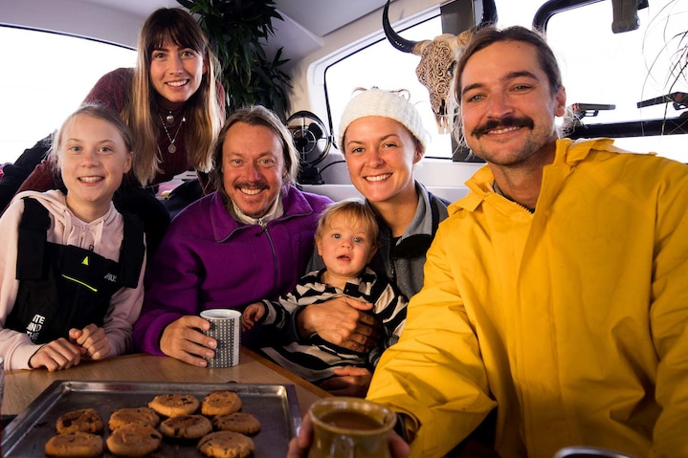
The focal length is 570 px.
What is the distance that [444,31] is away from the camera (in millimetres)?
4088

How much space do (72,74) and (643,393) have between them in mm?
6419

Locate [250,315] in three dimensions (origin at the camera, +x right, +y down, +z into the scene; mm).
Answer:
(-321, 294, 1941)

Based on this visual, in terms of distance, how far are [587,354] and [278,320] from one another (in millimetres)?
1038

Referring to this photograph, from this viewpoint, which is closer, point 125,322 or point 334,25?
point 125,322

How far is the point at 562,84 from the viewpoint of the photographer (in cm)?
167

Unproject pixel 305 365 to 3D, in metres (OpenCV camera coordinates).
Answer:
(-0.13, 0.47, 1.96)

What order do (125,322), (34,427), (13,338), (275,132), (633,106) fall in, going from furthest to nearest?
(633,106) → (275,132) → (125,322) → (13,338) → (34,427)

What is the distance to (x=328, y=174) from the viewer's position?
224 inches

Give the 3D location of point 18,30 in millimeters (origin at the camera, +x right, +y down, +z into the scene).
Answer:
(-3378, -2067, 5767)

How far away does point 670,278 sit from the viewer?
1217mm

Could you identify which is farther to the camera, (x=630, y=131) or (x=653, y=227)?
(x=630, y=131)

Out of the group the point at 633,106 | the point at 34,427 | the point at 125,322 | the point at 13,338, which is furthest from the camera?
the point at 633,106

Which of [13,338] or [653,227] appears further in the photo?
[13,338]

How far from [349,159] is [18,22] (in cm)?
512

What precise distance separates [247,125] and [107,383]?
3.94 feet

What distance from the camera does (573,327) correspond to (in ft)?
4.21

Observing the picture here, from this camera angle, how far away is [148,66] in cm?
270

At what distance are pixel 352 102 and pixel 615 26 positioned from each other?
75.2 inches

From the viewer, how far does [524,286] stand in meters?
1.34

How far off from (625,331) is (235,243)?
1320 millimetres

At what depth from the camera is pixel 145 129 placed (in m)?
2.59

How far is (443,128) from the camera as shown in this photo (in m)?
3.49
